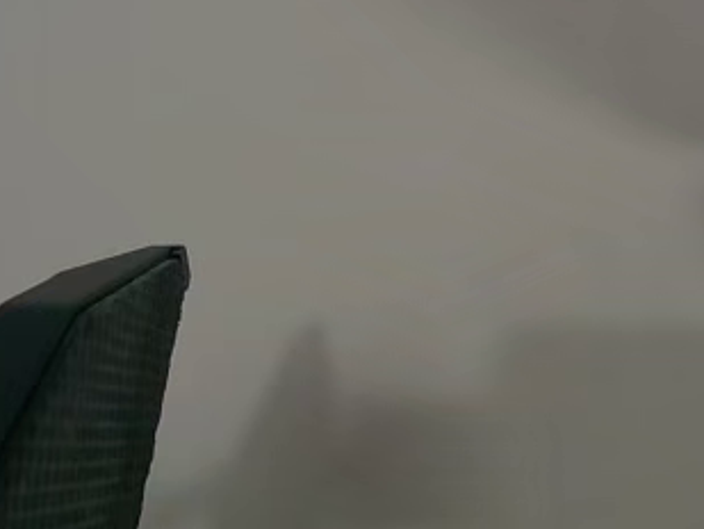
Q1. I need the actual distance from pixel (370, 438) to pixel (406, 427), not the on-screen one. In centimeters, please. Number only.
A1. 0.5

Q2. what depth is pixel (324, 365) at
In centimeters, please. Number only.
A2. 13.9

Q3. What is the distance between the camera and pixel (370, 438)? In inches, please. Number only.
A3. 5.2

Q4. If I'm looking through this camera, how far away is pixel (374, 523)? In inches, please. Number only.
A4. 4.9

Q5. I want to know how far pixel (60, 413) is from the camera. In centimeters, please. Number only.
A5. 7.1

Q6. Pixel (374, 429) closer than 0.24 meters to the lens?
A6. yes

